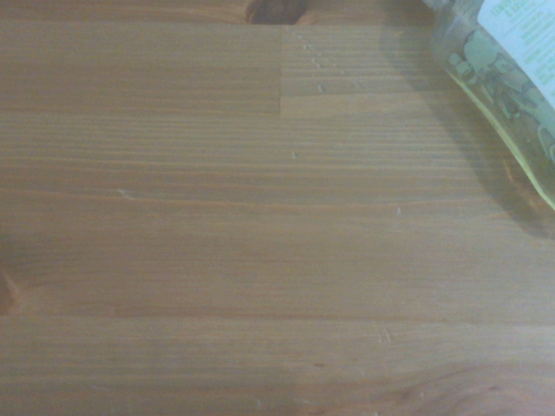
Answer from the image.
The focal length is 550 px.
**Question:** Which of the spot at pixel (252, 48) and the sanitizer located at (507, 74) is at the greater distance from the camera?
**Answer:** spot at pixel (252, 48)

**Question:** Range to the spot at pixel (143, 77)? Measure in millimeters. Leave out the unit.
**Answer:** 267

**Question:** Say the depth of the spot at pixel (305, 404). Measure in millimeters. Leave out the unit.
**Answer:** 241

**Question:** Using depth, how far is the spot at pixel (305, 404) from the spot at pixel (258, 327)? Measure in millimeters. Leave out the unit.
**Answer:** 39

